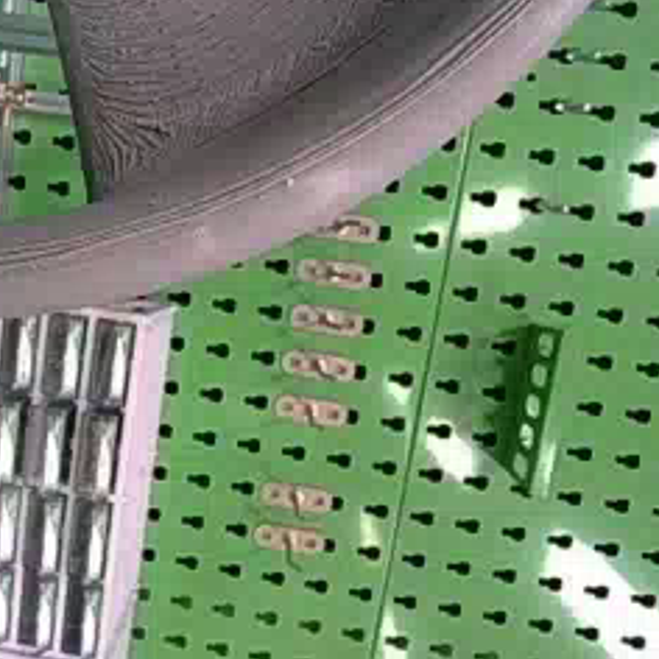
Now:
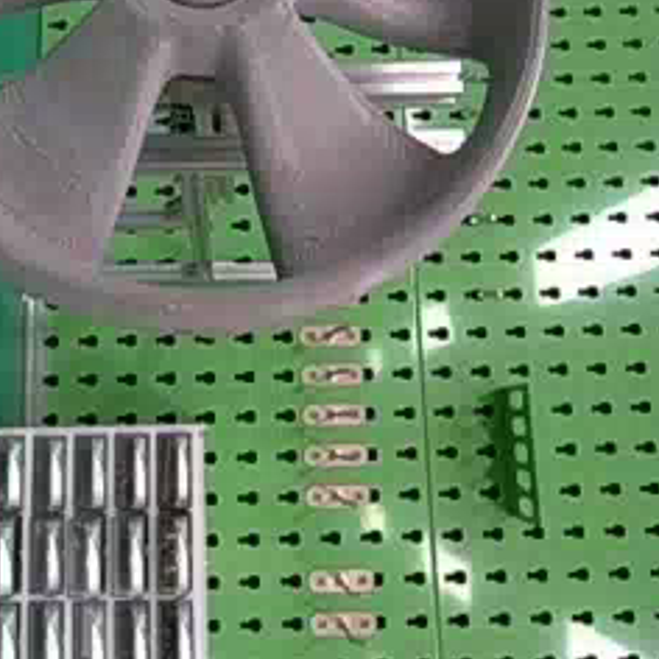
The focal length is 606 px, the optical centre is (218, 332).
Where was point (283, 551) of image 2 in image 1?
[240, 456]
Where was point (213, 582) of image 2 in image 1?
[160, 473]
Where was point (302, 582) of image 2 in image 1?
[255, 490]
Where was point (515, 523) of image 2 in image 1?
[504, 476]
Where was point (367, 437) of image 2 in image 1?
[359, 352]
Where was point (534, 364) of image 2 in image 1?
[583, 303]
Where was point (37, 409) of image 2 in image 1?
out of view
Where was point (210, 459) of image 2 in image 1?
[176, 345]
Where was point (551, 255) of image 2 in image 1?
[649, 170]
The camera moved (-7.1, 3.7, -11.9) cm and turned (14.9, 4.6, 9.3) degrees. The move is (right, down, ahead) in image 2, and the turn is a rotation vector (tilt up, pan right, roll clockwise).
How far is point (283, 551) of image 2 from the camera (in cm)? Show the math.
In image 1: (240, 456)
Lens distortion: small
Without the rotation = (240, 456) rotated by (-14.9, -4.6, -9.3) degrees = (226, 631)
Shift in y = 631 − 551 = 80 px
Pixels from centre = 631 − 332 = 299 px
Depth = (focal length × move down − pixels from centre × move ahead) / shift = (606 × 3.7 − 299 × (-11.9)) / 80 = (2242.2 − (-3558.1)) / 80 = 5800.3 / 80 = 72.5 cm
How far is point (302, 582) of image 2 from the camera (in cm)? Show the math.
In image 1: (255, 490)
Lens distortion: small
Without the rotation = (255, 490) rotated by (-14.9, -4.6, -9.3) degrees = (249, 668)
Shift in y = 668 − 582 = 86 px
Pixels from centre = 668 − 332 = 336 px
Depth = (focal length × move down − pixels from centre × move ahead) / shift = (606 × 3.7 − 336 × (-11.9)) / 86 = (2242.2 − (-3998.4)) / 86 = 6240.6 / 86 = 72.6 cm
